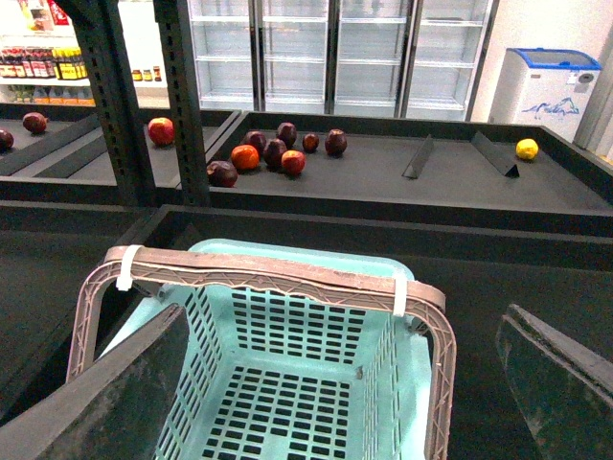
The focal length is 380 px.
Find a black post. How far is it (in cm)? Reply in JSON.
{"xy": [169, 16], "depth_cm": 64.9}
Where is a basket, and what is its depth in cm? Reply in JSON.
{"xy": [303, 368], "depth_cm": 57.5}
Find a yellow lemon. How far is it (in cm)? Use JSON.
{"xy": [527, 149], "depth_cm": 136.2}
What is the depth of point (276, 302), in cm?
54.3
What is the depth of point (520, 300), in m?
0.716
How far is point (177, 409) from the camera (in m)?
0.438
